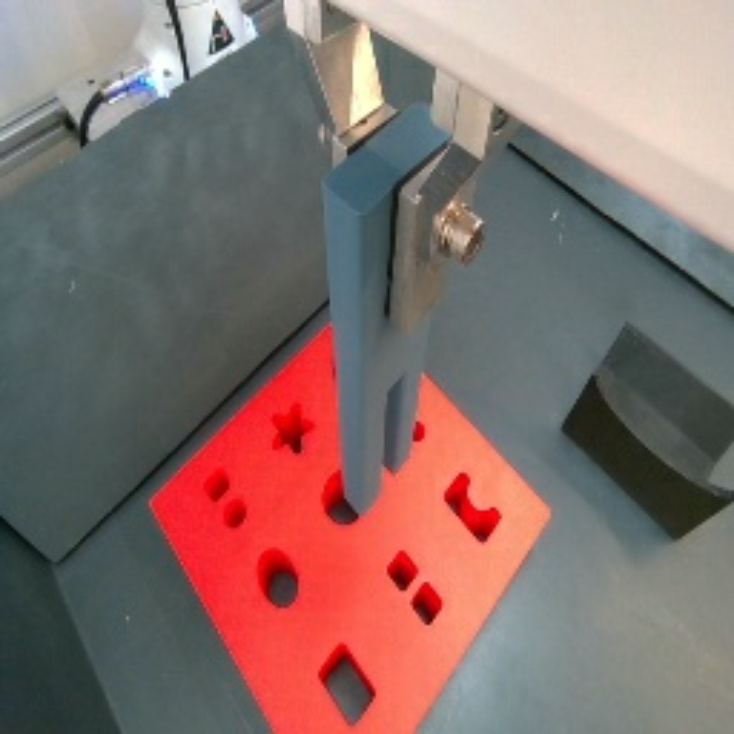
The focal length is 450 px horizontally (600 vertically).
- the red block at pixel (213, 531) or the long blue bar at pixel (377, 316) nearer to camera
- the long blue bar
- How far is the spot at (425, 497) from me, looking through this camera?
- approximately 36.0 centimeters
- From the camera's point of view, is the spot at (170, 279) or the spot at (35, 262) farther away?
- the spot at (170, 279)
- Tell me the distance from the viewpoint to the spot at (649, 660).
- approximately 35.4 centimeters
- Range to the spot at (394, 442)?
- approximately 22.3 centimeters
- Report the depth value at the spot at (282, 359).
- approximately 47.4 centimeters
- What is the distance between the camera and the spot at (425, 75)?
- approximately 53.3 centimeters
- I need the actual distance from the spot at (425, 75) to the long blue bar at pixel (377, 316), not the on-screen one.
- approximately 46.7 centimeters
